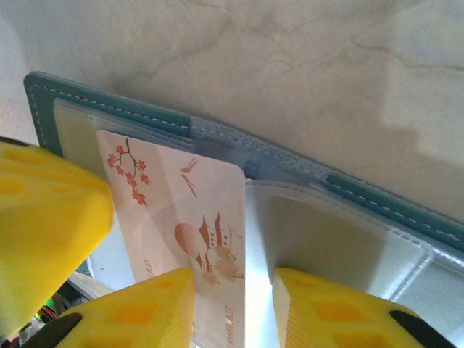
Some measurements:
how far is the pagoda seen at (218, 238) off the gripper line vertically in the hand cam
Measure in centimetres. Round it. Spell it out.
Two centimetres up.
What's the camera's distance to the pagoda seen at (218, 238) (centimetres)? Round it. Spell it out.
Eight centimetres.
